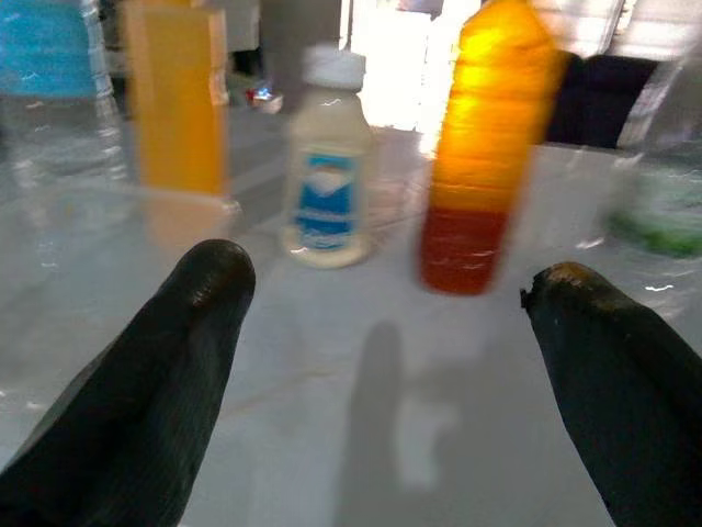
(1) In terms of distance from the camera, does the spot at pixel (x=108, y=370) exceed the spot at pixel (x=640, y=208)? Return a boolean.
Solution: False
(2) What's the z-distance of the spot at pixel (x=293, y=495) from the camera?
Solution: 16.6 centimeters.
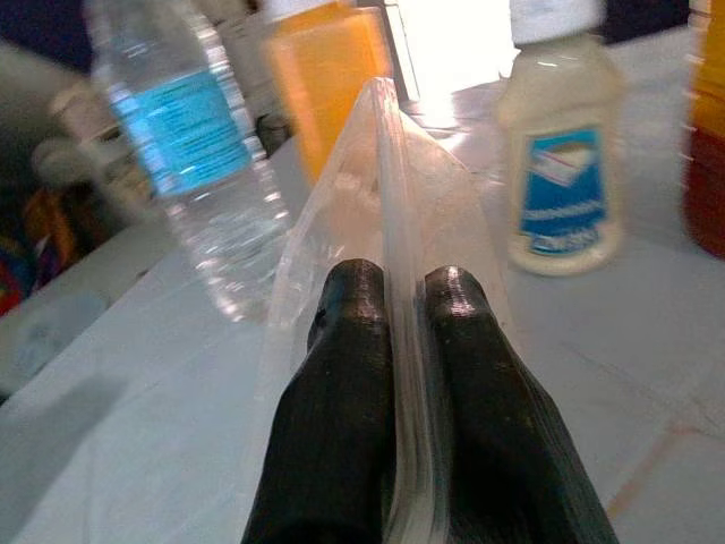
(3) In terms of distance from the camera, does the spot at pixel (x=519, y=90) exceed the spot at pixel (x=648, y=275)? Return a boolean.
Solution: False
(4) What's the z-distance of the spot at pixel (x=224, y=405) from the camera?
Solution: 22.4 centimeters.
